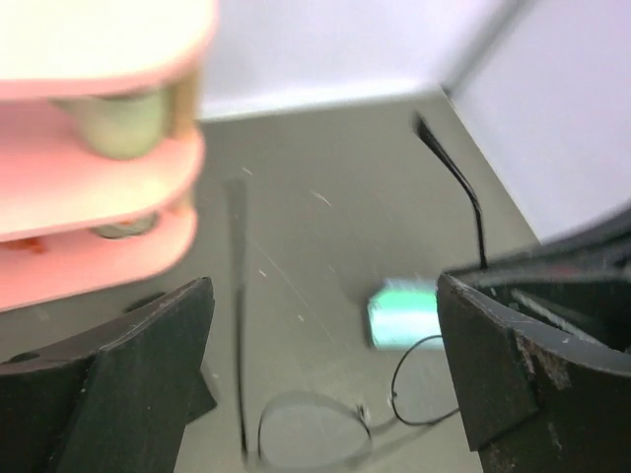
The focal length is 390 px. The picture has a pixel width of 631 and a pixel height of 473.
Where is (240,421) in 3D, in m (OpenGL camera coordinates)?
(-0.104, -0.237, -0.493)

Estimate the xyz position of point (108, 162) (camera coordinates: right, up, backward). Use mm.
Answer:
(-212, 75, -383)

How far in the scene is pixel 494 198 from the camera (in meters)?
0.830

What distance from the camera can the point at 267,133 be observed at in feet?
2.360

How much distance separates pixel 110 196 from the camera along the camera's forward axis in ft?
1.214

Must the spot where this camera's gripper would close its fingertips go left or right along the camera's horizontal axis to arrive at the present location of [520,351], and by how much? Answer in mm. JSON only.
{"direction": "right", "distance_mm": 43}

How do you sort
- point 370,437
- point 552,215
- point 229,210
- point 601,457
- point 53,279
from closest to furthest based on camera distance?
point 601,457
point 53,279
point 370,437
point 229,210
point 552,215

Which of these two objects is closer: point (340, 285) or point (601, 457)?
point (601, 457)

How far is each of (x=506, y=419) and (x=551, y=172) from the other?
2.865ft

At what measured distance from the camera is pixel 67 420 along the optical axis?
0.066 meters

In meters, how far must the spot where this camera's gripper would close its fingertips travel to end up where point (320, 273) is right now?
0.475

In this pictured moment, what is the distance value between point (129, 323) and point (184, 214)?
0.489m

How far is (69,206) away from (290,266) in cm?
32.6

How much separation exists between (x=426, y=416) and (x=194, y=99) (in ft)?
1.733

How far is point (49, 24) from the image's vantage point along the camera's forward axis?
235 millimetres

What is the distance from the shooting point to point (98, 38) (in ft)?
0.792

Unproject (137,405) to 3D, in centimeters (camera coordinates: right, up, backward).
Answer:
(-4.4, -4.0, -9.1)

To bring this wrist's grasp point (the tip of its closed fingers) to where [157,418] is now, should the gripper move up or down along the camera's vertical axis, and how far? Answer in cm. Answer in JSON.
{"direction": "down", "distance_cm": 2.9}

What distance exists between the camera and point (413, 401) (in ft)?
1.886

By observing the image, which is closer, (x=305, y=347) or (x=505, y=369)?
(x=505, y=369)

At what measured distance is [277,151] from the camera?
70.7 cm

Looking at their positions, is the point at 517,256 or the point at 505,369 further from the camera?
the point at 517,256

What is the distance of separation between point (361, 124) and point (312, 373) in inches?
20.17

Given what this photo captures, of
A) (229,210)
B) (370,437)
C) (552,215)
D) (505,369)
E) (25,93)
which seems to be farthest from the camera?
(552,215)

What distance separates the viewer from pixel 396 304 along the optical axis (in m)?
0.611

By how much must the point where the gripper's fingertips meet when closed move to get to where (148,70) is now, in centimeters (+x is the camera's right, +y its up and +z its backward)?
(-11.1, 12.6, -9.5)

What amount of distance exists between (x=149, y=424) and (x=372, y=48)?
31.22 inches
